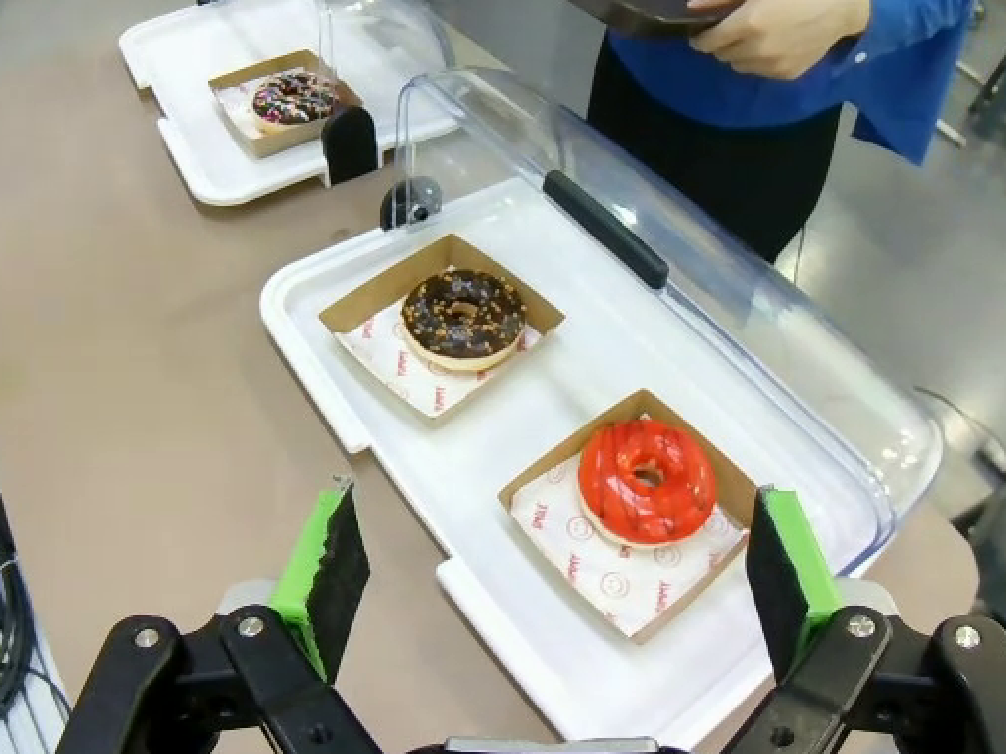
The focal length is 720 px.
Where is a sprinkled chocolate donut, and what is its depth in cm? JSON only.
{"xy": [464, 317], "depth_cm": 54.3}
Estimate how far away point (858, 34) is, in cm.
47.6
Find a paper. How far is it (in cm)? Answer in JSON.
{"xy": [630, 584], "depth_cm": 43.4}
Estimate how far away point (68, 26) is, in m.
2.607
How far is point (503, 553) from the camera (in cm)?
44.1
